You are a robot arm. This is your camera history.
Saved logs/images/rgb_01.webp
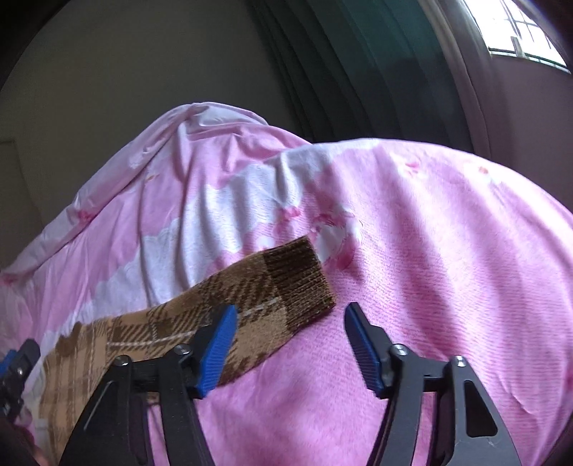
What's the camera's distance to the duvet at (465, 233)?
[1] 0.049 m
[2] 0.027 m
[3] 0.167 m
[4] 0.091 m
[3] 0.167 m
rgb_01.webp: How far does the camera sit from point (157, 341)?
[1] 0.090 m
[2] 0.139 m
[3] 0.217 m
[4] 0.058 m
[3] 0.217 m
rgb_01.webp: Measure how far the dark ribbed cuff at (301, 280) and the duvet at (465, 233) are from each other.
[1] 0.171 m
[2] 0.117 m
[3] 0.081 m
[1] 0.171 m
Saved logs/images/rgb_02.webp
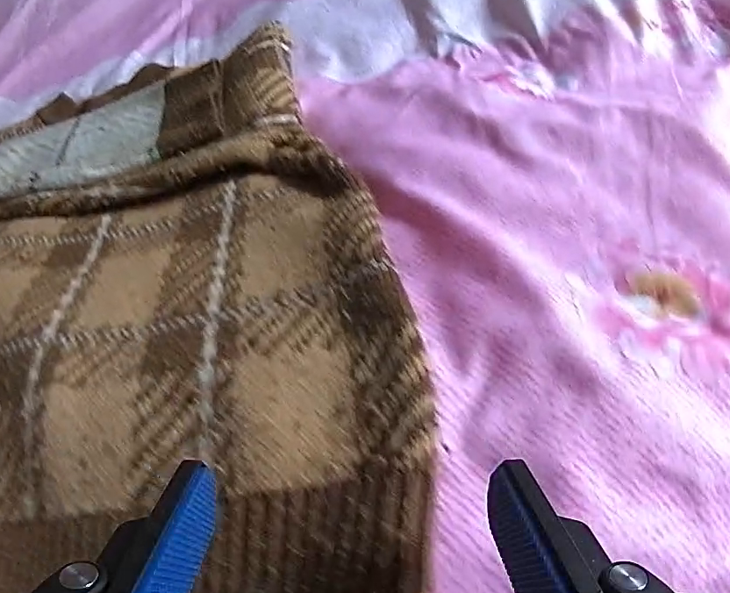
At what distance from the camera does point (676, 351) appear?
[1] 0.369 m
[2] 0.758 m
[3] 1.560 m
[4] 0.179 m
[4] 0.179 m
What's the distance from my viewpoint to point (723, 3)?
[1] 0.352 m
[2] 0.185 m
[1] 0.352 m
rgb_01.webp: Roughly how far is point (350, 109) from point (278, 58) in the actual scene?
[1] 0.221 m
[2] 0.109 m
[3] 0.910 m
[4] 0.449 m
[3] 0.910 m
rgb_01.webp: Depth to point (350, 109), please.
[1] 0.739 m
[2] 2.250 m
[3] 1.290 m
[3] 1.290 m
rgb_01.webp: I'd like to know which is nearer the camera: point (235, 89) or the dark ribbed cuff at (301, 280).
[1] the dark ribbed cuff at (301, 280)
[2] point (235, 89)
[1] the dark ribbed cuff at (301, 280)
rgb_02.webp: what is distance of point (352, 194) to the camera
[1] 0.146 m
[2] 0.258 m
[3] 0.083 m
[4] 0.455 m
[2] 0.258 m
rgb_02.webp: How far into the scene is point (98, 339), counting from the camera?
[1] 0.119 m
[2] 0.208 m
[2] 0.208 m
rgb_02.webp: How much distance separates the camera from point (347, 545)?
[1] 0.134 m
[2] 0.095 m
[1] 0.134 m
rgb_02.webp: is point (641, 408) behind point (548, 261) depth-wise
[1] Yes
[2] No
[2] No
